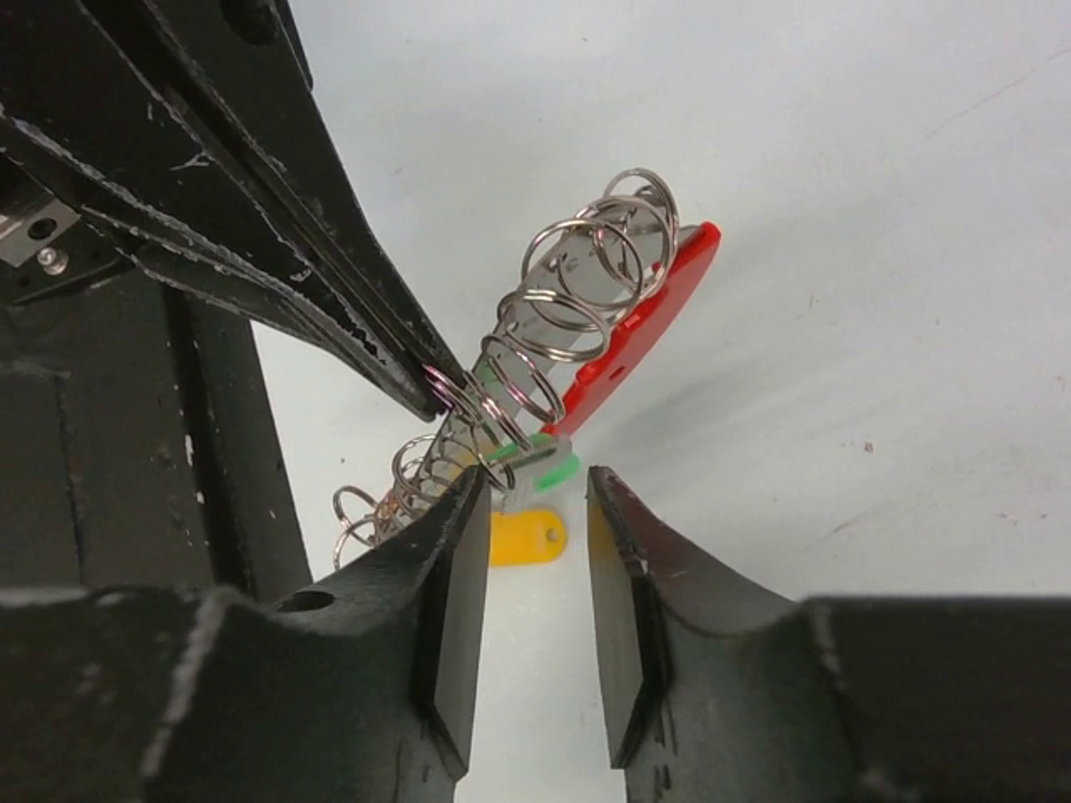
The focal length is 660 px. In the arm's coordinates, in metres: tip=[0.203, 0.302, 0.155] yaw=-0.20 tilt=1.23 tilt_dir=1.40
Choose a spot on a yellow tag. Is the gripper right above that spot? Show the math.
Yellow tag: pixel (524, 536)
Spot straight below the gripper: (575, 552)
Offset right in the image ≈ -0.021 m
Offset up in the image ≈ 0.007 m
Image right, in the arm's axes = (cos(yaw), sin(yaw)) = (cos(-0.20), sin(-0.20)) = (0.980, -0.199)
Image up, in the arm's axes = (-sin(yaw), cos(yaw)) = (0.199, 0.980)
Move = offset right × image right + offset up × image up = -0.021 × (0.980, -0.199) + 0.007 × (0.199, 0.980) = (-0.019, 0.011) m
Target = tip + move = (0.203, 0.302) + (-0.019, 0.011) = (0.184, 0.313) m
Length of the move = √((-0.019)² + 0.011²) = 0.022 m
Lined up (within 0.02 m)? 0.022 ≥ 0.02, so no
